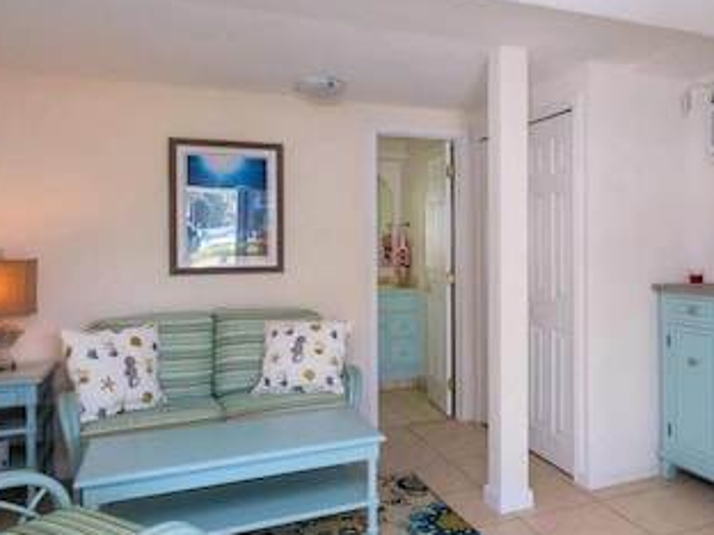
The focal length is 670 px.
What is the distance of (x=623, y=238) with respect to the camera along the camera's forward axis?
129 inches

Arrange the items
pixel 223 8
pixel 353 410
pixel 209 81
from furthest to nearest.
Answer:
pixel 209 81 > pixel 353 410 > pixel 223 8

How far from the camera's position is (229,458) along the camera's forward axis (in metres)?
2.59

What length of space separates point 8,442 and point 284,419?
1.42 meters

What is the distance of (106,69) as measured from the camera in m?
3.72

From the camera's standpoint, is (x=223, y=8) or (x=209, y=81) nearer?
(x=223, y=8)

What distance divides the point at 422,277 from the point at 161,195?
2.75 metres

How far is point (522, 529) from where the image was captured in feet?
9.42

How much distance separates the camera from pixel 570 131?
334 cm

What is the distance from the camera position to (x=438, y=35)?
114 inches

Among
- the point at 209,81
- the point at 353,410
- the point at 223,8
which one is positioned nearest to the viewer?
the point at 223,8

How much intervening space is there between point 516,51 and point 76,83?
2.39 meters

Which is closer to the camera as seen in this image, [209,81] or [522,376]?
[522,376]

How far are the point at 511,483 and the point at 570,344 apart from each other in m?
0.80

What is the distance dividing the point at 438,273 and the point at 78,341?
2827 millimetres

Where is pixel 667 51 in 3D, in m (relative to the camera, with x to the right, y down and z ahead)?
(1.47, -1.03, 2.95)

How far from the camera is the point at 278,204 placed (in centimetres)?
421

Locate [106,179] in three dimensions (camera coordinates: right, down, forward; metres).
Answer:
(-1.33, -0.48, 4.00)

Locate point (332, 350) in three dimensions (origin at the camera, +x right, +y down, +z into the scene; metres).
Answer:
(-0.10, 0.45, 3.68)

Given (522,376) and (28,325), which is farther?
(28,325)

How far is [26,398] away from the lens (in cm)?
340

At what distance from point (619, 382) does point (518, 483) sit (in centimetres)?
77

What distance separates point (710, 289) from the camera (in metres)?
2.98
